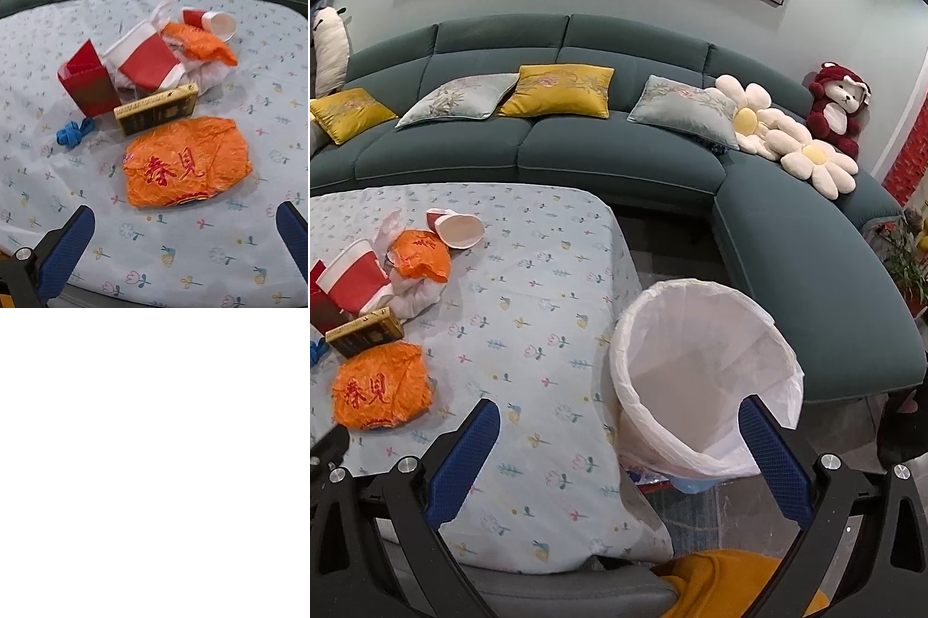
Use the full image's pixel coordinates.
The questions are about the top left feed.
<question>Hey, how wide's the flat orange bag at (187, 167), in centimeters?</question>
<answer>About 9.1 cm.</answer>
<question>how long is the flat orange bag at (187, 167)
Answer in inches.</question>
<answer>Roughly 5.2 in.</answer>
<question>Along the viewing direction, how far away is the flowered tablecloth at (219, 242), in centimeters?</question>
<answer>Somewhere near 21.1 cm.</answer>
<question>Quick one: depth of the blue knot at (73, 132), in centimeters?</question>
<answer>It's about 24.9 cm away.</answer>
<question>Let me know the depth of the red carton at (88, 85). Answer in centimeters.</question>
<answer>I'd say 23.2 cm.</answer>
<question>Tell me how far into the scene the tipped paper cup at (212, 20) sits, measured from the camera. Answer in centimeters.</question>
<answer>Roughly 30.8 cm.</answer>
